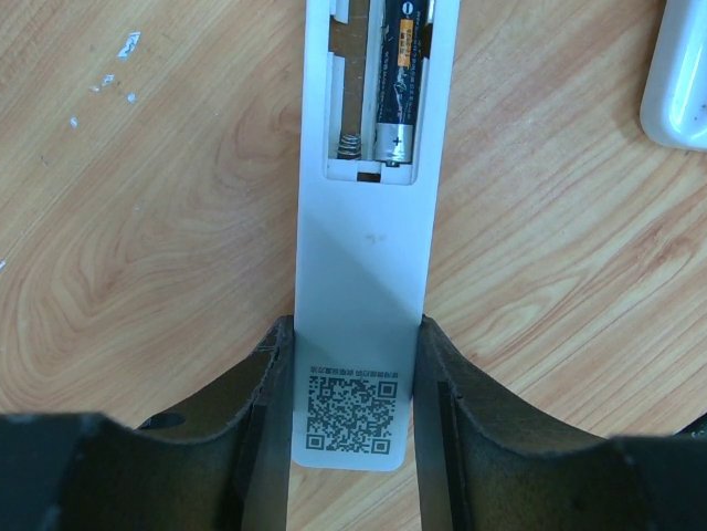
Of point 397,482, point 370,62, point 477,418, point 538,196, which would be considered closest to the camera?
point 477,418

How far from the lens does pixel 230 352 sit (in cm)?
15.5

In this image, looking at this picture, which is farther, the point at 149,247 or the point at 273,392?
the point at 149,247

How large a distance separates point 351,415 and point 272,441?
0.174ft

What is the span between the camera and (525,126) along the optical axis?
13.7 cm

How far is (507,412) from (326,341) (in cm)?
6.1

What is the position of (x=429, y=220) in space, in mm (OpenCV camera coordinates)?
(19, -11, 121)

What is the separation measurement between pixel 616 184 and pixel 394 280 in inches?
2.97

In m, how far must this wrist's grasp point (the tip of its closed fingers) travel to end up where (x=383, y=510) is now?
0.074

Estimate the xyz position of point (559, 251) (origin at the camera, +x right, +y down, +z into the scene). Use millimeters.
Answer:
(64, -4, 147)

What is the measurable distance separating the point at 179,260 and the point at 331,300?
0.172ft

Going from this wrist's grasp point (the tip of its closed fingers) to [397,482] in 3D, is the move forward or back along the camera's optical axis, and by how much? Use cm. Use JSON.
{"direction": "forward", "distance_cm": 1.9}

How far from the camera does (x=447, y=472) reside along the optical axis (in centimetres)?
8.1

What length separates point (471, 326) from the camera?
153 mm

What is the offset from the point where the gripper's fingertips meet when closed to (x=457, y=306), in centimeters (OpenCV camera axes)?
(3.2, -0.6, 0.2)

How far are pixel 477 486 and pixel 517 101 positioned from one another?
0.357 feet

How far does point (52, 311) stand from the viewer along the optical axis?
0.151 m

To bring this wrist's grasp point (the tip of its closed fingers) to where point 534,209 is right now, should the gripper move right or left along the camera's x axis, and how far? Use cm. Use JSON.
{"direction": "right", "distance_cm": 5.3}

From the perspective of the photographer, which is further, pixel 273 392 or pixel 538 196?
pixel 538 196

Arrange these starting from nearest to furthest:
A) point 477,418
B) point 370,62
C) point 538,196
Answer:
point 477,418 < point 370,62 < point 538,196

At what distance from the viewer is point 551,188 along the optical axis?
0.141 m

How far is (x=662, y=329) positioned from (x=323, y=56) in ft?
0.445

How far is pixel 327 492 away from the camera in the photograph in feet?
0.555

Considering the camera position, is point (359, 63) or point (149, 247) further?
point (149, 247)

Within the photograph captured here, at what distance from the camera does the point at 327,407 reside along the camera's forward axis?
13.6 centimetres

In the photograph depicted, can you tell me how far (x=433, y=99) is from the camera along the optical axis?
0.368 ft

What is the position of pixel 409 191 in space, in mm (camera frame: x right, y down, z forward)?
(14, -18, 118)
